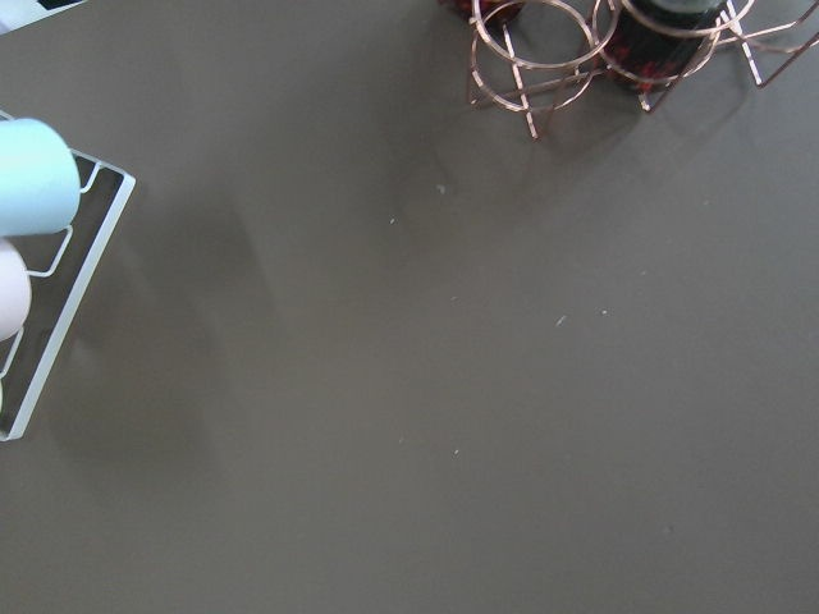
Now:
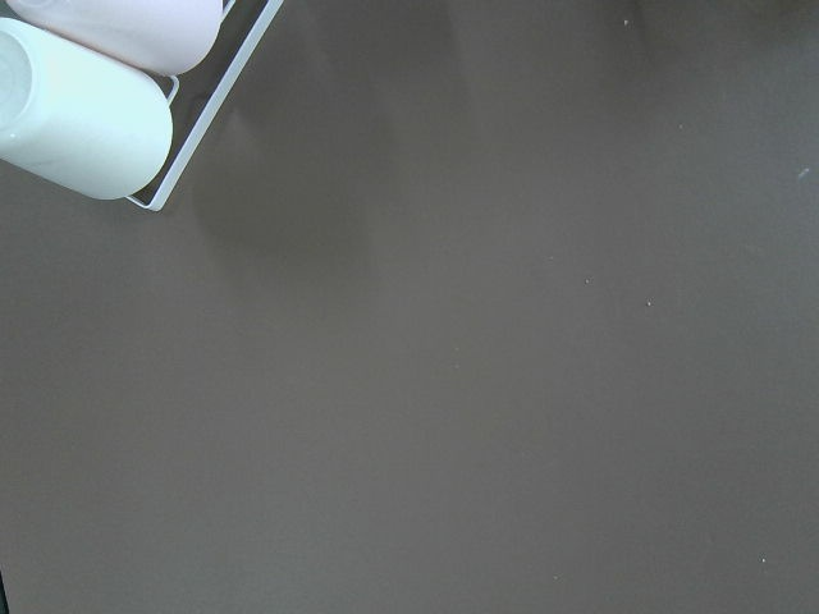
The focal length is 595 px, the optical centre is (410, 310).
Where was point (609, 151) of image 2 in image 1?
[398, 327]
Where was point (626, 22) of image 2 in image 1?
[392, 220]
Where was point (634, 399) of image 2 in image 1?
[456, 540]
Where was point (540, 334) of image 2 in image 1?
[367, 494]
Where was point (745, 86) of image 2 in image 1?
[499, 256]
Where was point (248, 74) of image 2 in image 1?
[85, 308]
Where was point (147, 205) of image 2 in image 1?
[8, 435]
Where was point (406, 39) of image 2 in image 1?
[215, 258]
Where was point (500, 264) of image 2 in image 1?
[323, 438]
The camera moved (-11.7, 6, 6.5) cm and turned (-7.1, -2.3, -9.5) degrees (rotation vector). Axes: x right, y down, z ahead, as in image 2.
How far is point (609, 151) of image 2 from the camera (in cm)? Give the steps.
Same point in image 1: (398, 327)
Lens distortion: small
Corrected for the turn = (398, 327) rotated by (7.1, 2.3, 9.5) degrees = (425, 253)
Parallax in x = 425 - 609 = -184 px
Pixels from centre = 425 - 410 = 15 px
Depth = (focal length × move right - pixels from centre × move ahead) / parallax = (595 × (-11.7) - 15 × 6.5) / (-184) = (-6961.5 - 97.5) / (-184) = -7059 / (-184) = 38.4 cm
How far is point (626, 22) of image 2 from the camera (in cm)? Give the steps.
Same point in image 1: (392, 220)
Lens distortion: small
Corrected for the turn = (392, 220) rotated by (7.1, 2.3, 9.5) degrees = (437, 143)
Parallax in x = 437 - 626 = -189 px
Pixels from centre = 437 - 410 = 27 px
Depth = (focal length × move right - pixels from centre × move ahead) / parallax = (595 × (-11.7) - 27 × 6.5) / (-189) = (-6961.5 - 175.5) / (-189) = -7137 / (-189) = 37.8 cm
